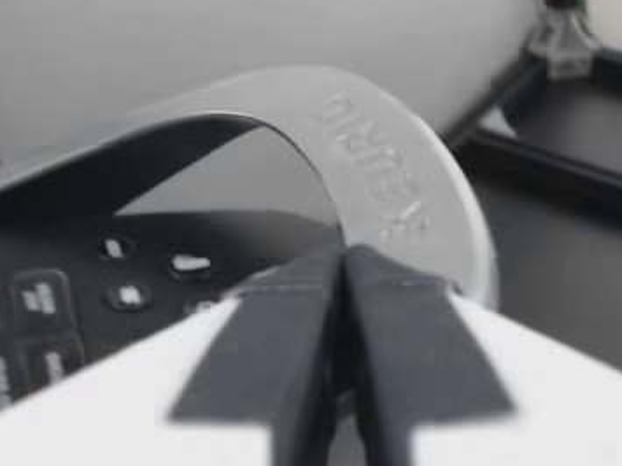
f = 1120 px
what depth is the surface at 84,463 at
Roughly 6.5 cm.
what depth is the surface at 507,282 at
Roughly 57.2 cm.
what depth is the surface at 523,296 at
Roughly 56.4 cm.
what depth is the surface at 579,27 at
Roughly 68.9 cm.
